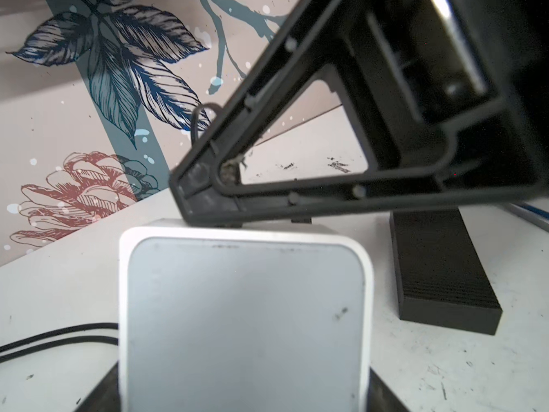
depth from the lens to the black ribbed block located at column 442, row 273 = 265 millimeters.
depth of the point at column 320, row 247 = 75 millimeters.
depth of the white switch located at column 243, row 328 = 73 millimeters.
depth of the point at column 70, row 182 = 468 millimeters.
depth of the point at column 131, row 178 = 536 millimeters.
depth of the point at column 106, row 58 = 453 millimeters.
